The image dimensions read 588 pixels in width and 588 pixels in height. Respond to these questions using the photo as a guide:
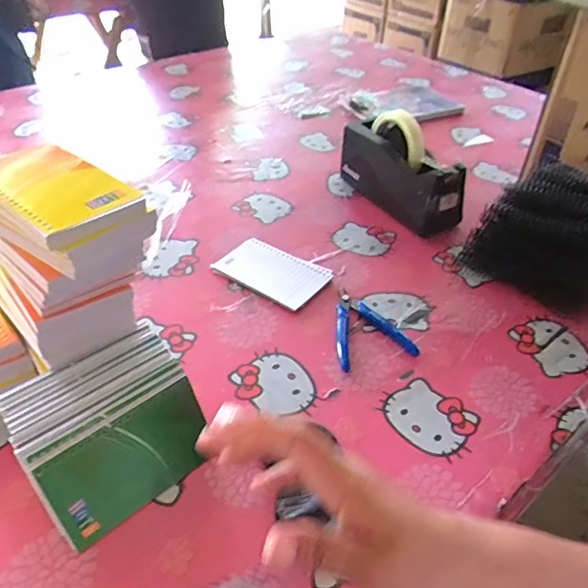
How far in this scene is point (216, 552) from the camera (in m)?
0.395

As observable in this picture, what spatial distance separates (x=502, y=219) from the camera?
646 millimetres

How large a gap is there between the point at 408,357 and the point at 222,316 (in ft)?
0.695

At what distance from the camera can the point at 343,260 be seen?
0.666 meters

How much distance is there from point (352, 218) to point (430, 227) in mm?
112

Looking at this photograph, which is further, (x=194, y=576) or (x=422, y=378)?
(x=422, y=378)

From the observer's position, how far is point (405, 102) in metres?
1.117

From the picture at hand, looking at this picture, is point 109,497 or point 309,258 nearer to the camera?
point 109,497

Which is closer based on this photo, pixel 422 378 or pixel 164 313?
pixel 422 378

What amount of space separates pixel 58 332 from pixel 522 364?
0.453 meters

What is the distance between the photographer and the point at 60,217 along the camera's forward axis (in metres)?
0.361

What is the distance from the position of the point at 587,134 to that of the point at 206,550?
698mm

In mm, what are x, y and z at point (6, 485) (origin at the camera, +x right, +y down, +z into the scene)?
(-237, 157, 427)

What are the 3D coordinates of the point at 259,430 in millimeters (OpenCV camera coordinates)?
(-17, 69, 261)

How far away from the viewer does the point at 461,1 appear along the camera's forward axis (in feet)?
6.388

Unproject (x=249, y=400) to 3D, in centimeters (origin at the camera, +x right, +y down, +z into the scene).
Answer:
(-4.3, 10.3, 49.9)

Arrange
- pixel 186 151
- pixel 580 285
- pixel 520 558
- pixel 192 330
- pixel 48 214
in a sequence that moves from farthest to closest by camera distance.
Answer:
1. pixel 186 151
2. pixel 580 285
3. pixel 192 330
4. pixel 48 214
5. pixel 520 558

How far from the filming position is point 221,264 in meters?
0.651

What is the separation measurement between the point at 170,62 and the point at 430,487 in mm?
1135

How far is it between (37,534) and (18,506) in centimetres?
3.2

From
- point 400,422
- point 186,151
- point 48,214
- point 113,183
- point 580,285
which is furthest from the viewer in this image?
point 186,151

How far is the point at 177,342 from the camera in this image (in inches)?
21.87

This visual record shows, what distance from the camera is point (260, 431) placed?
0.261 m
